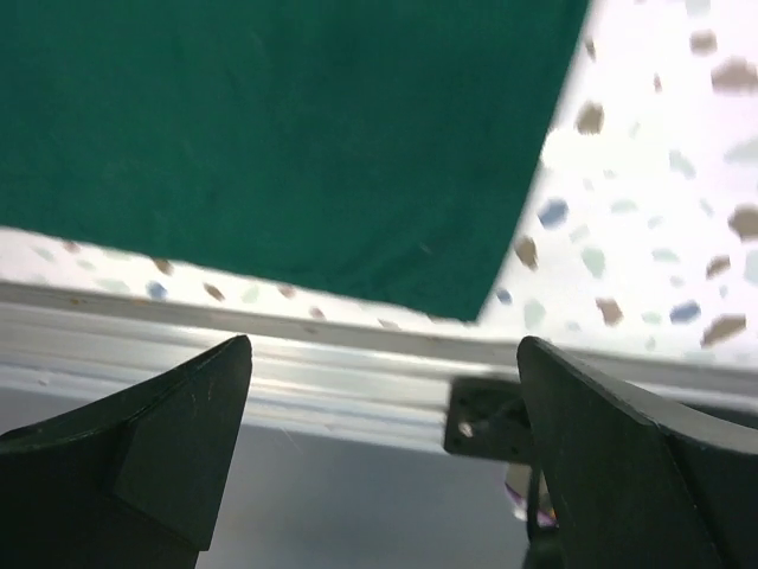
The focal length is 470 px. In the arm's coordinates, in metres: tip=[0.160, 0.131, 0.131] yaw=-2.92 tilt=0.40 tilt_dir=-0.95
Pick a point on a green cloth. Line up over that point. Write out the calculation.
Green cloth: at (340, 147)
Spot straight below the gripper: (421, 219)
Gap right in the picture ≈ -0.042 m
Gap up in the picture ≈ 0.036 m
Picture right, in the arm's axes = (cos(yaw), sin(yaw)) = (cos(-2.92), sin(-2.92)) = (-0.976, -0.220)
Picture up, in the arm's axes = (-sin(yaw), cos(yaw)) = (0.220, -0.976)
Move = gap right * picture right + gap up * picture up = -0.042 * (-0.976, -0.220) + 0.036 * (0.220, -0.976) = (0.049, -0.026) m
Goal = tip + move = (0.160, 0.131) + (0.049, -0.026) = (0.209, 0.105) m
Length of the move = sqrt(0.049^2 + (-0.026)^2) = 0.055 m
Already lined up (within 0.02 m)? 0.055 >= 0.02, so no
